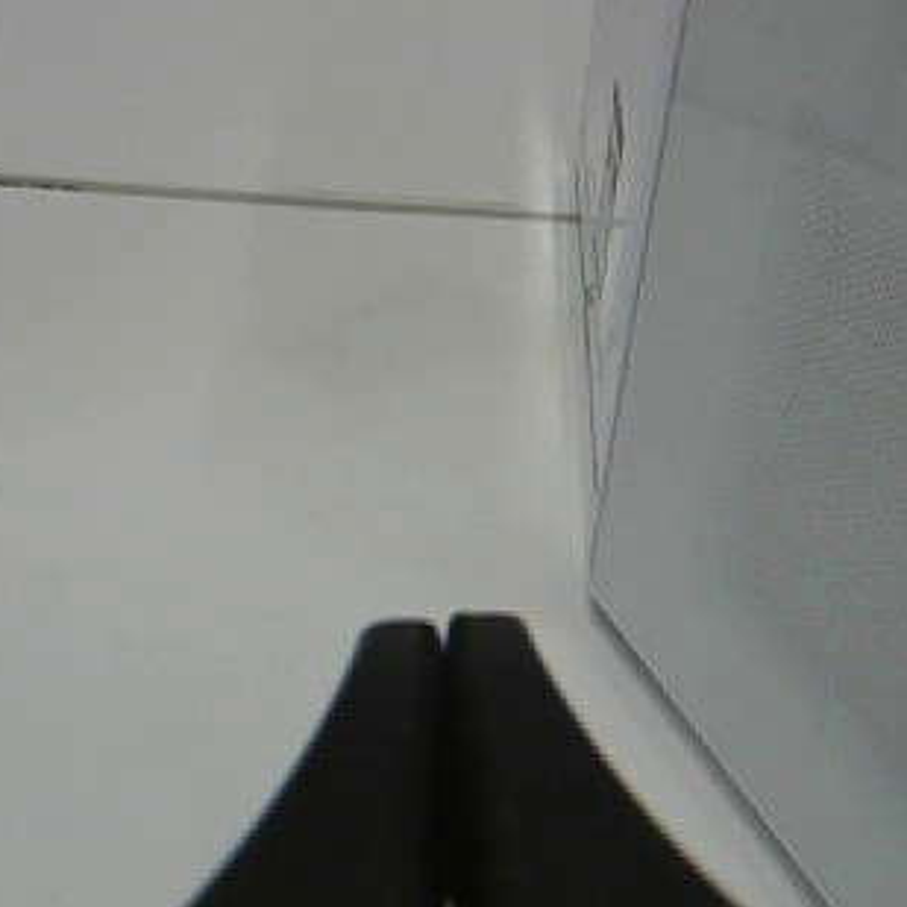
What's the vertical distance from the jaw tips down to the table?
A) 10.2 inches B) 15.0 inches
A)
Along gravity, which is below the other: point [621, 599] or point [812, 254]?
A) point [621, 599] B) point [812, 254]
A)
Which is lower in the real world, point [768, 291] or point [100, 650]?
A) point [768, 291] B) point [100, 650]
B)
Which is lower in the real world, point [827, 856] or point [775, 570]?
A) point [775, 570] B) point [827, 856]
B)
